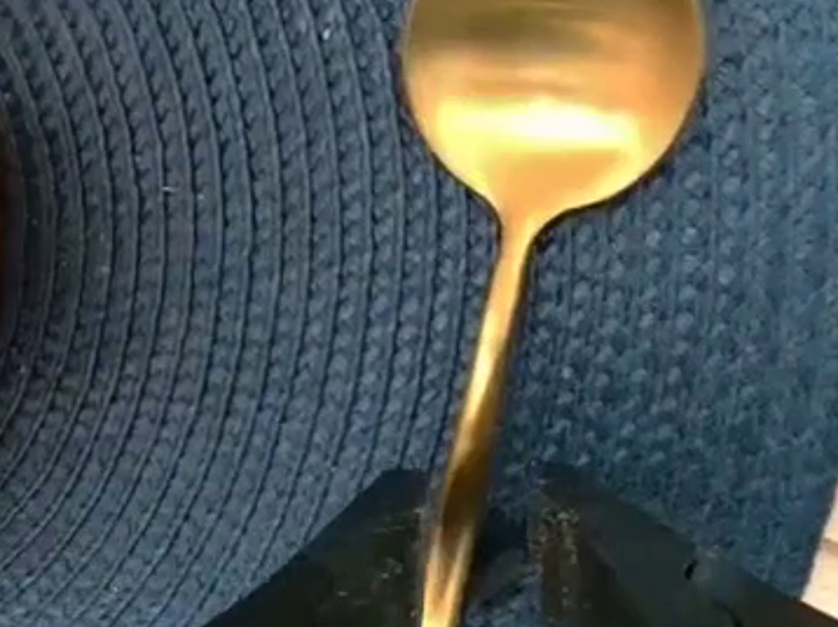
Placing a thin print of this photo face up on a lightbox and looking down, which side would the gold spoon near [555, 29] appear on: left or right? Right.
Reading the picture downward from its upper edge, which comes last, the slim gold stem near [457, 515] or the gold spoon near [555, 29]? The slim gold stem.
